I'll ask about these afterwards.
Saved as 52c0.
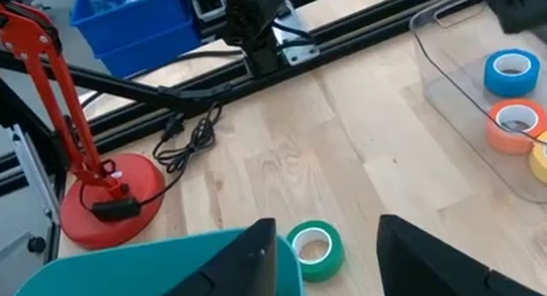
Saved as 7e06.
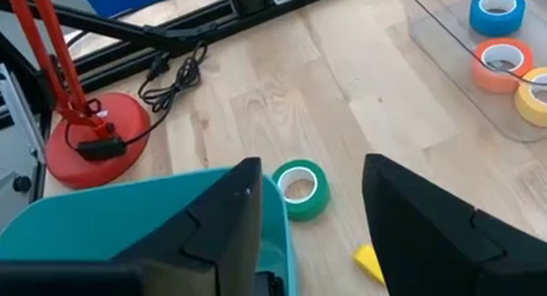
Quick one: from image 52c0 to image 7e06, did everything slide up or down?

up

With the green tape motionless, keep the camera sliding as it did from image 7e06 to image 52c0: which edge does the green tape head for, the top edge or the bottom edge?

the bottom edge

